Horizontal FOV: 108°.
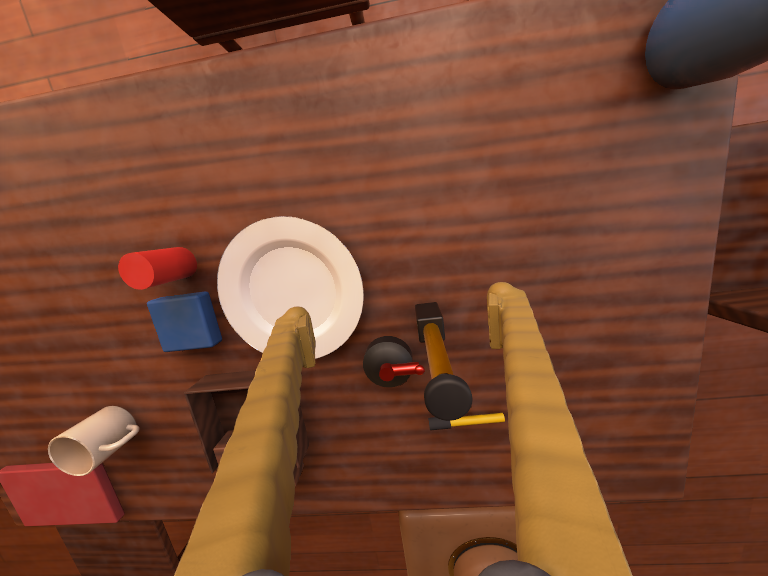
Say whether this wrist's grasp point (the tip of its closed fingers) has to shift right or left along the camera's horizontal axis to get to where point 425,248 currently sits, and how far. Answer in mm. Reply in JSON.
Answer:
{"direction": "right", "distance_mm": 58}

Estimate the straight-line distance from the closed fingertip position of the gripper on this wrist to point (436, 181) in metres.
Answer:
0.297

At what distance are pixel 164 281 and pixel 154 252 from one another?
1.85 inches

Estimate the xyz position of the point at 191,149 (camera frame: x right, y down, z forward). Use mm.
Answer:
(-316, -227, 459)

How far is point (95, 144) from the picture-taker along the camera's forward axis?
0.468 m

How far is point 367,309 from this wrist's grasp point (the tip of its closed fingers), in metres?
0.276

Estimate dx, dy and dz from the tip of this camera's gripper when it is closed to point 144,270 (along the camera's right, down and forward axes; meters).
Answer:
(-0.370, -0.051, 0.187)

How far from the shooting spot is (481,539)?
696mm

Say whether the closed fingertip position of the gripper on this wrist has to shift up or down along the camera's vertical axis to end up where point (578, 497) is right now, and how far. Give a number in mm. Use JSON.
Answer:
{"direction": "down", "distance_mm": 21}

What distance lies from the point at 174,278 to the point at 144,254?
5.9 centimetres

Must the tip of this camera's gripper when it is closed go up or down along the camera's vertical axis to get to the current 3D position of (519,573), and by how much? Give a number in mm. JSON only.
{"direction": "down", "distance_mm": 23}

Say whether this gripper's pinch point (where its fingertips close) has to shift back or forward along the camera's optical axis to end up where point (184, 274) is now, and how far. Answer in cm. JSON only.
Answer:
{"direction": "forward", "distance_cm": 25.3}

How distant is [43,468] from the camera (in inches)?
24.74

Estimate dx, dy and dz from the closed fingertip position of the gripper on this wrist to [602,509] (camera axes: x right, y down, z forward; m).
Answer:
(0.034, 0.022, -0.174)

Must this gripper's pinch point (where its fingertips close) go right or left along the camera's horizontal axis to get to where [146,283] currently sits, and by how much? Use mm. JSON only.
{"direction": "left", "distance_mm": 371}

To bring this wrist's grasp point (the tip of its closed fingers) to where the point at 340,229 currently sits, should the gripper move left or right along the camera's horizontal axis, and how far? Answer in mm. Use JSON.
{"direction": "left", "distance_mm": 85}

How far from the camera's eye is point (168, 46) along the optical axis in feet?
3.679

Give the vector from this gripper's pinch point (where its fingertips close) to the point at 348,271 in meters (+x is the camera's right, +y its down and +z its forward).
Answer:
(-0.072, -0.052, 0.241)

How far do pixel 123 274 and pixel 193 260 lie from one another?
0.097m

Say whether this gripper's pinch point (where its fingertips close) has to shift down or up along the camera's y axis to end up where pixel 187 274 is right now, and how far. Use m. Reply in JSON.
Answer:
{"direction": "up", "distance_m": 0.048}
